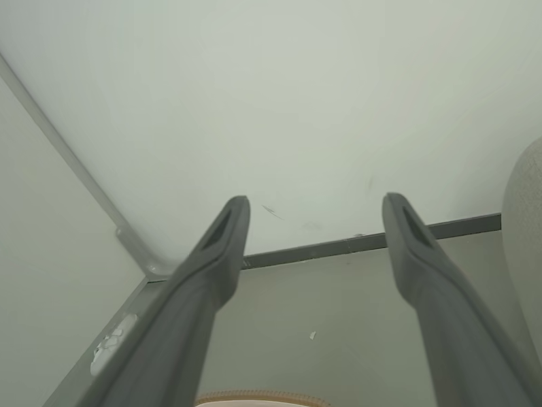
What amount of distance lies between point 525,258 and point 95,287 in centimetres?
93.4

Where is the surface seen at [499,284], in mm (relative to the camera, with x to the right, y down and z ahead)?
(436, 156, 612)

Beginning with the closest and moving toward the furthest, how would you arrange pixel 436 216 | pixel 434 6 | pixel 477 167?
pixel 434 6 → pixel 477 167 → pixel 436 216

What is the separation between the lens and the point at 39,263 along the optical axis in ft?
2.647

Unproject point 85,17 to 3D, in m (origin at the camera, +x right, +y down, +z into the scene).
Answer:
(-0.370, -0.372, 0.680)

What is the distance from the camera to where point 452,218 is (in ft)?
2.376

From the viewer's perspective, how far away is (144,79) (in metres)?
0.727

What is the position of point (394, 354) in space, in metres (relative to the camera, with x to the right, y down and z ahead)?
(0.223, 0.273, 0.600)

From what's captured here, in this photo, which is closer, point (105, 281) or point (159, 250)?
point (105, 281)

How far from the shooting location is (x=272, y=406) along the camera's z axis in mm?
484

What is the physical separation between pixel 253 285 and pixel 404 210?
2.832 feet

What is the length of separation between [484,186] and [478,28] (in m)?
0.312

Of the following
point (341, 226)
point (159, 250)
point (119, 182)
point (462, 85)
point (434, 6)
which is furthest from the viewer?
point (159, 250)

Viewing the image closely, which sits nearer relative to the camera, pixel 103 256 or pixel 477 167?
pixel 477 167

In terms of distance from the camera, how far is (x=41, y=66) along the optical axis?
77.7cm

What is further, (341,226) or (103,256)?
(103,256)

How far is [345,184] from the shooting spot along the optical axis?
74.6 centimetres

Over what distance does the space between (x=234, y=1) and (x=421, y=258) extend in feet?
2.072

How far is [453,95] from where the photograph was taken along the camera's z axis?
22.50 inches

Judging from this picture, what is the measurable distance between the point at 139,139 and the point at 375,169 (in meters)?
0.557

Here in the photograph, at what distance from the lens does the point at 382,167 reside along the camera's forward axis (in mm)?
696

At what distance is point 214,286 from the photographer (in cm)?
8.6

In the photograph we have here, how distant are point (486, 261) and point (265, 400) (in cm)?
51.3
